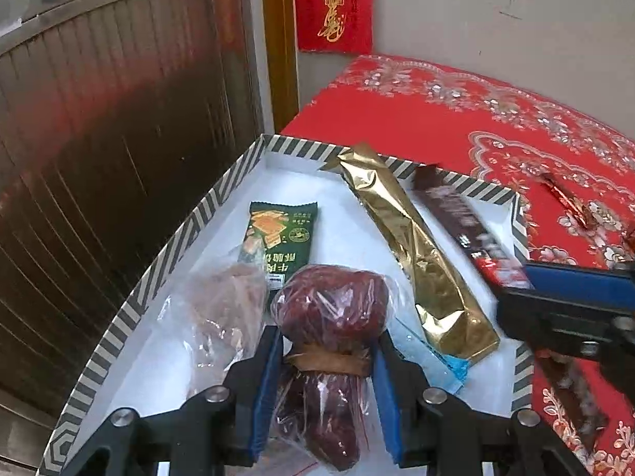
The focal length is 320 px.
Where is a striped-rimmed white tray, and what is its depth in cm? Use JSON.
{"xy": [161, 267], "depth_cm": 17.9}
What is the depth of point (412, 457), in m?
0.06
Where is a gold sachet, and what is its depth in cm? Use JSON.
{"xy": [409, 245], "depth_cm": 18.8}
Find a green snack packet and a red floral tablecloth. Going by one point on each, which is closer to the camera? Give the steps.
Green snack packet: at (280, 235), depth ≈ 21.9 cm
Red floral tablecloth: at (560, 162), depth ≈ 32.8 cm
Comparison: 21.9 < 32.8
Closer: green snack packet
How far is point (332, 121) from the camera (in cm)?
35.4
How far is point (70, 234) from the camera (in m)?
0.30
